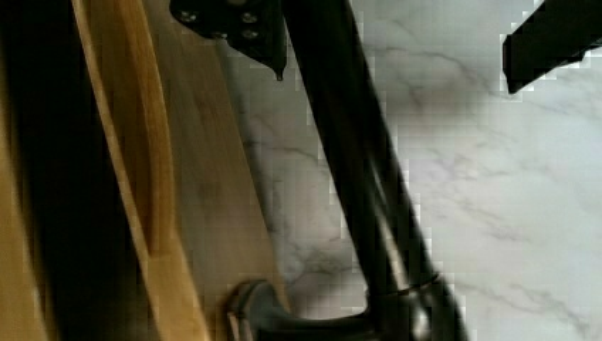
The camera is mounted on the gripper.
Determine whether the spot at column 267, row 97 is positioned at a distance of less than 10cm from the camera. no
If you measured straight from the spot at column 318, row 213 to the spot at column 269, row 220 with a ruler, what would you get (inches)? around 1.0in
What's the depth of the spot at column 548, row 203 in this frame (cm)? around 21.2cm
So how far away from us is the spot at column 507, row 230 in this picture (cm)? around 21.4cm
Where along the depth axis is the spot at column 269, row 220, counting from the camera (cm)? around 22.8cm
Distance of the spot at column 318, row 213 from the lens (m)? around 0.225m
